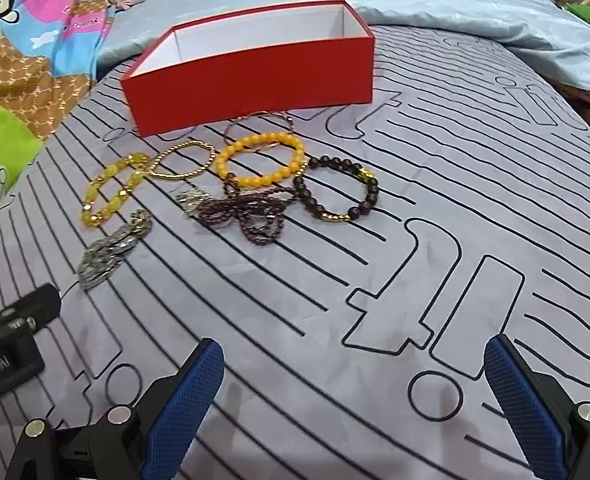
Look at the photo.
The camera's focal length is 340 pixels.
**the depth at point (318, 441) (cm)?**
The depth is 13.2 centimetres.

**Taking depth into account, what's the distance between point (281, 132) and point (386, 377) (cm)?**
My estimate is 21.2 centimetres.

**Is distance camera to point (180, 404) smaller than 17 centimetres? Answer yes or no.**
Yes

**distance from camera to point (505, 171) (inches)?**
Maybe 8.7 inches.

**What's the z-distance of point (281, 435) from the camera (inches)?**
Depth: 5.3 inches.

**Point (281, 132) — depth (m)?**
That's 0.282 metres.

